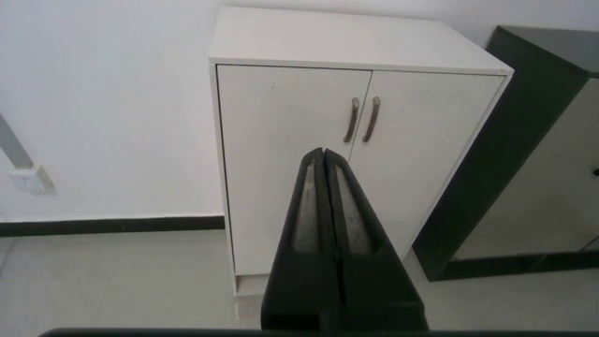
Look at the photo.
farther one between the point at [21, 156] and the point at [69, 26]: point at [21, 156]
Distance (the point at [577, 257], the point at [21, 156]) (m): 1.873
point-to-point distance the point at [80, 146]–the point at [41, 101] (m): 0.140
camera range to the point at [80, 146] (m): 0.836
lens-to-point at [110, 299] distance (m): 0.929
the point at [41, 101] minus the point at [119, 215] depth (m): -0.294
